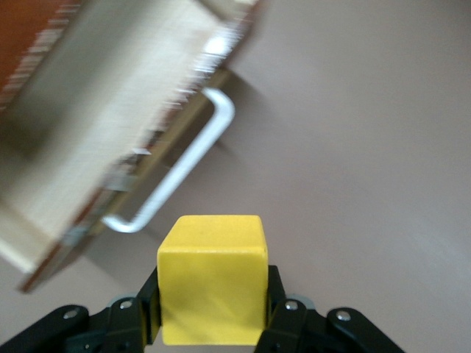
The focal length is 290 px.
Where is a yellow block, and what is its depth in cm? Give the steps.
Location: (211, 257)
Edge pixels: (158, 280), (267, 280)
Span in pixels = 267 - 158 = 109 px
True span: about 5.0 cm
Depth = focal length * true span / span in pixels = 290 * 5.0 / 109 = 13.3 cm
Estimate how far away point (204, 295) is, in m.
0.13
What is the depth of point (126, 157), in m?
0.25
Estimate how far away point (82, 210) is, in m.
0.24
